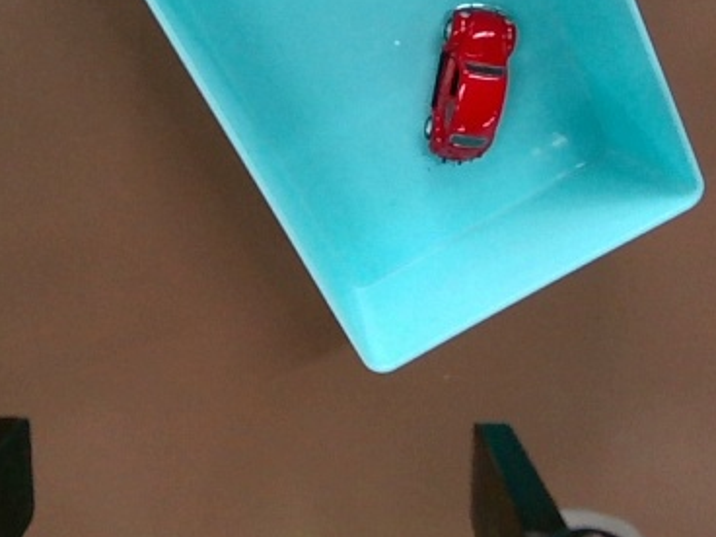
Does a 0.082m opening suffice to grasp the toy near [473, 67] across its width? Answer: yep
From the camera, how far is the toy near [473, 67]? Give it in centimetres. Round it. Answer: About 45cm.
